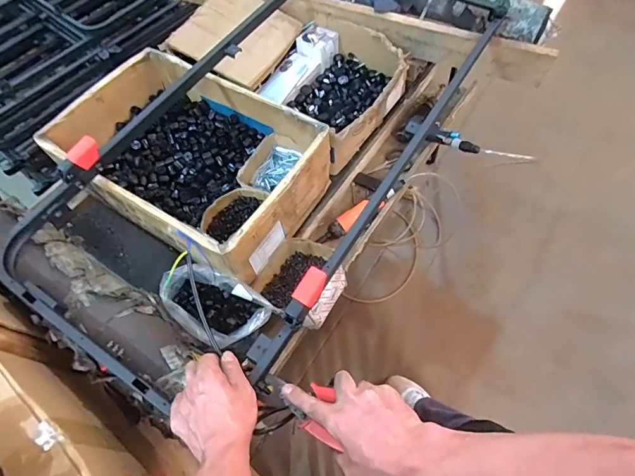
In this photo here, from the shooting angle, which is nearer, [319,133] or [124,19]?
[319,133]

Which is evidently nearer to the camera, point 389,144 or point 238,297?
point 238,297

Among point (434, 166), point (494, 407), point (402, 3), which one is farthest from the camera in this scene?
point (434, 166)

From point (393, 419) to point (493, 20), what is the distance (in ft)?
2.928

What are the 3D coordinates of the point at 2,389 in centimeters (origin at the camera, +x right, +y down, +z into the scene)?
(-40.2, 19.3, 50.5)

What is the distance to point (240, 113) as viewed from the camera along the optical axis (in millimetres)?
951

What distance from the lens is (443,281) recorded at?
1455mm

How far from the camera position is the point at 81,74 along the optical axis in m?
1.448

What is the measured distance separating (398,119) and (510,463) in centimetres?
88.2

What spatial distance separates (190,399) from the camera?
1.578 ft

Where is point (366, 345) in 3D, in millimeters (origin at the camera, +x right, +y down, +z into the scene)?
(178, 391, 1438)

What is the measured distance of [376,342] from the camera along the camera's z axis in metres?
1.439

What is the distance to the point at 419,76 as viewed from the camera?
3.686ft

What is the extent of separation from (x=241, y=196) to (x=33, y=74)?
3.522 ft

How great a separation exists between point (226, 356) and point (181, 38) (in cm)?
86.8

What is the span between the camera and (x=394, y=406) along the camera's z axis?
44.1cm

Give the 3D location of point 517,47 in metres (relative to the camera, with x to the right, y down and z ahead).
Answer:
(0.454, -0.434, 0.901)

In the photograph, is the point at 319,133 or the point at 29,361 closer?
the point at 29,361

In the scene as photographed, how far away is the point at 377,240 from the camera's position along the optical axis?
159.5 centimetres

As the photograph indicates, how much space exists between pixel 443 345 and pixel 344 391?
102.7 cm

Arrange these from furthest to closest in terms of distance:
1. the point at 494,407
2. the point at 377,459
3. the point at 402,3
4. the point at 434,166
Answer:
1. the point at 434,166
2. the point at 494,407
3. the point at 402,3
4. the point at 377,459

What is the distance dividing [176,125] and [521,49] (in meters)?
0.830

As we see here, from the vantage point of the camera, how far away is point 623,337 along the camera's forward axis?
4.513ft
